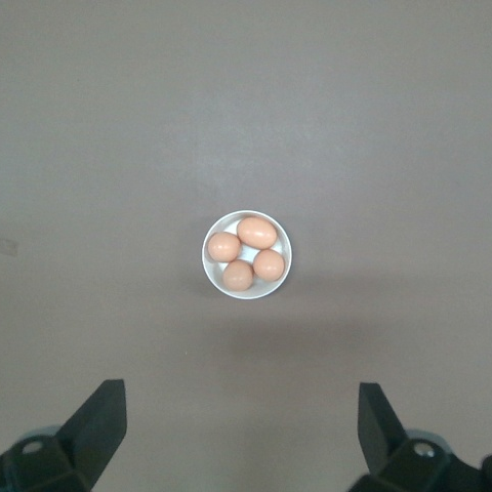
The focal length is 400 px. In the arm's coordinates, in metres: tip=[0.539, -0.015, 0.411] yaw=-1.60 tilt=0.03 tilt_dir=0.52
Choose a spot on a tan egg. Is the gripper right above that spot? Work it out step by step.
Tan egg: at (268, 261)
Spot straight below the gripper: (266, 268)
Gap right in the picture ≈ 0.003 m
Gap up in the picture ≈ 0.008 m
Picture right, in the arm's axes = (cos(yaw), sin(yaw)) = (cos(-1.60), sin(-1.60)) = (-0.029, -1.000)
Picture up, in the arm's axes = (-sin(yaw), cos(yaw)) = (1.000, -0.029)
Move = gap right × picture right + gap up × picture up = 0.003 × (-0.029, -1.000) + 0.008 × (1.000, -0.029) = (0.008, -0.003) m
New position = tip + move = (0.539, -0.015) + (0.008, -0.003) = (0.547, -0.018) m
Length of the move = √(0.008² + (-0.003)²) = 0.009 m
Lined up (within 0.02 m)? 0.009 < 0.02, so yes
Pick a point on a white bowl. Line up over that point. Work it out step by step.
White bowl: at (227, 224)
Spot straight below the gripper: (266, 268)
Gap right in the picture ≈ -0.054 m
Gap up in the picture ≈ 0.056 m
Picture right, in the arm's axes = (cos(yaw), sin(yaw)) = (cos(-1.60), sin(-1.60)) = (-0.029, -1.000)
Picture up, in the arm's axes = (-sin(yaw), cos(yaw)) = (1.000, -0.029)
Move = gap right × picture right + gap up × picture up = -0.054 × (-0.029, -1.000) + 0.056 × (1.000, -0.029) = (0.058, 0.052) m
New position = tip + move = (0.539, -0.015) + (0.058, 0.052) = (0.597, 0.037) m
Length of the move = √(0.058² + 0.052²) = 0.078 m
Lined up before moving (within 0.02 m)? 0.078 ≥ 0.02, so no
